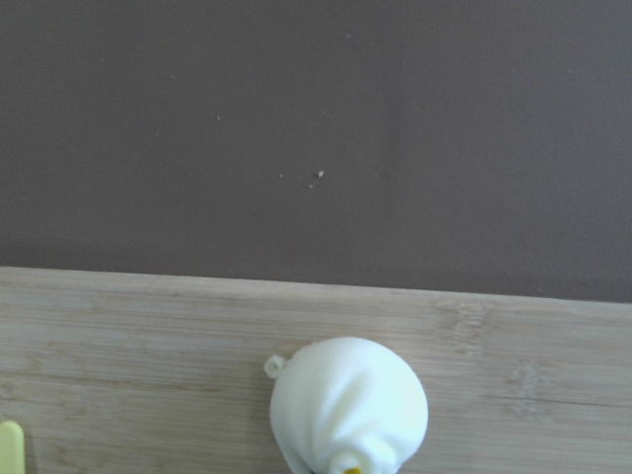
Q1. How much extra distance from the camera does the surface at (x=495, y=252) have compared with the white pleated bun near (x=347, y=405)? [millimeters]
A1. around 38 millimeters

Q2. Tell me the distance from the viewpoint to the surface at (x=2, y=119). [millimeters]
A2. around 183 millimeters

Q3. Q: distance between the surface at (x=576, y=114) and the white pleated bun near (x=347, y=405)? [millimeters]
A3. around 134 millimeters

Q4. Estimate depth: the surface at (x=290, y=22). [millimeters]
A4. around 173 millimeters

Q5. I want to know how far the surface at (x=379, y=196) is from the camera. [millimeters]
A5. around 177 millimeters

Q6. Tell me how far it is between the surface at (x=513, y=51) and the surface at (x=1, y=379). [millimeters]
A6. around 229 millimeters

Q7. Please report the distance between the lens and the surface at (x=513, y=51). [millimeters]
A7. around 169 millimeters

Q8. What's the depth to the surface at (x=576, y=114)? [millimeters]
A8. around 170 millimeters

